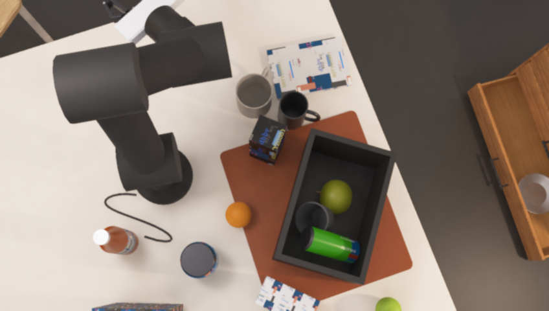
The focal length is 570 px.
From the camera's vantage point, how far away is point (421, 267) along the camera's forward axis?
1386 mm

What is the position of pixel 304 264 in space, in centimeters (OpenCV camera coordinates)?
(6.4, 23.2, 120.8)

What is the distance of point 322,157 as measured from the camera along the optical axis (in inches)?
56.17

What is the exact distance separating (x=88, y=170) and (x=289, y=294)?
582 mm

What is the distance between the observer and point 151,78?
36.41 inches

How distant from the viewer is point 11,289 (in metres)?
1.345

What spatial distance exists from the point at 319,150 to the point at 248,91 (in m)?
0.241

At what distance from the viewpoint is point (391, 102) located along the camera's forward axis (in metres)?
2.424

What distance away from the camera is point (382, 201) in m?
1.240

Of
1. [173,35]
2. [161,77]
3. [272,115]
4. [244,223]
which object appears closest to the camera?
[161,77]

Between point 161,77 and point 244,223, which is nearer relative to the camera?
point 161,77

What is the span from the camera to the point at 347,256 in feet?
4.077

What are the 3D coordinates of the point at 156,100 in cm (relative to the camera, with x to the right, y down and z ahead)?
(-30.3, -14.0, 144.8)

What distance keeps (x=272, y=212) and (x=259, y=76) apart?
0.335m

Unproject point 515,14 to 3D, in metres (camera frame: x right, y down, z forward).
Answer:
(1.077, -0.629, 2.524)

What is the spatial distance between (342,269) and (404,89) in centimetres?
126.6

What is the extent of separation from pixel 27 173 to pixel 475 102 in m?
1.779

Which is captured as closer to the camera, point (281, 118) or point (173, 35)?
point (173, 35)

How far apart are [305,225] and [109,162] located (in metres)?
0.516

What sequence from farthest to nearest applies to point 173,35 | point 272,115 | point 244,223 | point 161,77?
point 272,115, point 244,223, point 173,35, point 161,77

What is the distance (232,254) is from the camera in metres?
1.378

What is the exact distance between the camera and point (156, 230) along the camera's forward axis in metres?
1.383
